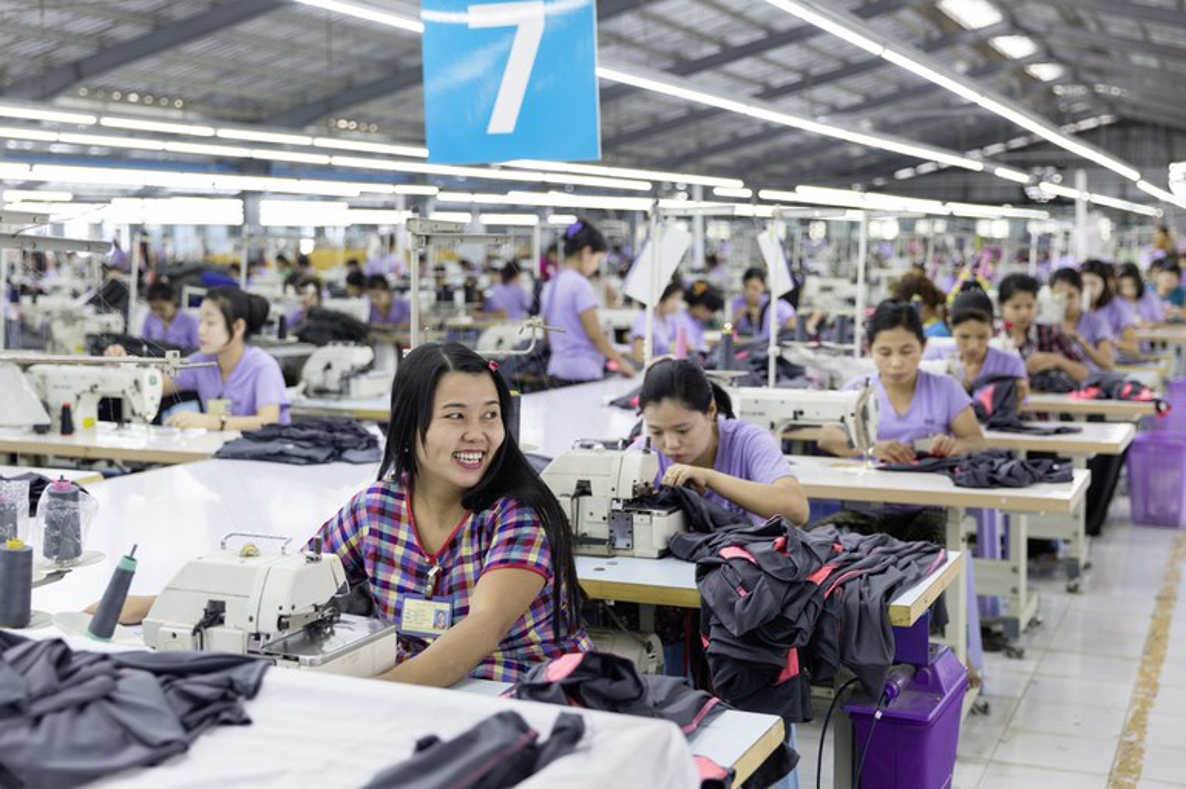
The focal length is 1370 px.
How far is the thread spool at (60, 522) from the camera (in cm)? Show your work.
Opposite edges: (59, 479), (62, 567)
Real size ≈ 18.0 cm
Apparent size = √((62 - 59)² + (567 - 479)²) = 88 px
Depth = focal length × real size / apparent size = 1370 × 18.0 / 88 = 280.2 cm
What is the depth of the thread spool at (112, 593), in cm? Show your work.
Opposite edges: (135, 544), (98, 640)
Real size ≈ 15.5 cm
Apparent size = √((135 - 98)² + (640 - 544)²) = 103 px
Depth = focal length × real size / apparent size = 1370 × 15.5 / 103 = 206.2 cm
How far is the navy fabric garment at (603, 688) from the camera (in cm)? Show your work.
Opposite edges: (533, 669), (724, 710)
Real size ≈ 25.2 cm
Apparent size = √((724 - 533)² + (710 - 669)²) = 195 px
Depth = focal length × real size / apparent size = 1370 × 25.2 / 195 = 177.0 cm
